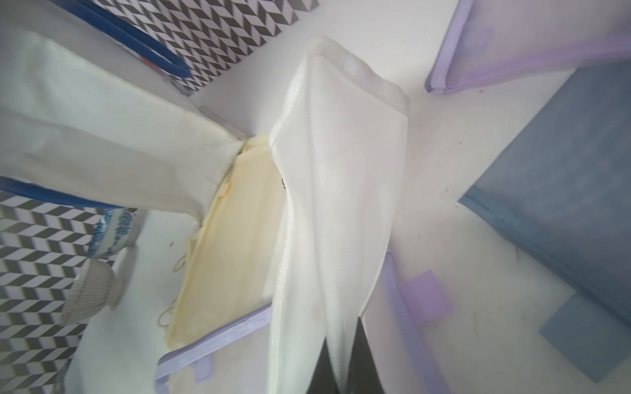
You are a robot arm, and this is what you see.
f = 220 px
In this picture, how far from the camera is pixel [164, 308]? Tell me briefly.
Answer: In this image, the depth of pixel [164, 308] is roughly 304 mm.
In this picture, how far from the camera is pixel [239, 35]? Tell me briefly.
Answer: In this image, the depth of pixel [239, 35] is roughly 449 mm.
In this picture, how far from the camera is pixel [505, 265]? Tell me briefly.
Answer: In this image, the depth of pixel [505, 265] is roughly 107 mm.
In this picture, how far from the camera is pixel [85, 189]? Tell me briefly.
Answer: In this image, the depth of pixel [85, 189] is roughly 227 mm.
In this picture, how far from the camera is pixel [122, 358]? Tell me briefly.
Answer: In this image, the depth of pixel [122, 358] is roughly 330 mm.
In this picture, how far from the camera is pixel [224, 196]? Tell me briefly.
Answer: In this image, the depth of pixel [224, 196] is roughly 300 mm.
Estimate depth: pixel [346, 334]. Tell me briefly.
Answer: In this image, the depth of pixel [346, 334] is roughly 72 mm.
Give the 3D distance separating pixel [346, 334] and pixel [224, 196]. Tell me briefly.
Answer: The segment joining pixel [346, 334] and pixel [224, 196] has a length of 280 mm.
